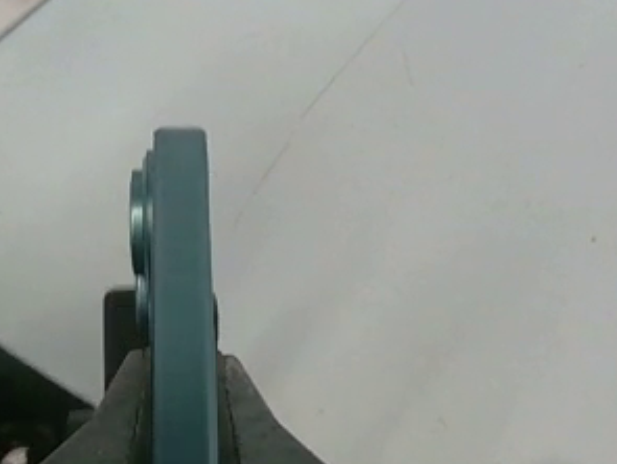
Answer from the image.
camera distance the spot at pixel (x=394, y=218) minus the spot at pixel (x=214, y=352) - 0.314 m
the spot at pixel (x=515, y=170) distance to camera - 0.444 m
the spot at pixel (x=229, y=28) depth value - 0.455 m
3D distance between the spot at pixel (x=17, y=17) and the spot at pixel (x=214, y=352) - 0.378 m
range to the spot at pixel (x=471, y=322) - 0.397 m
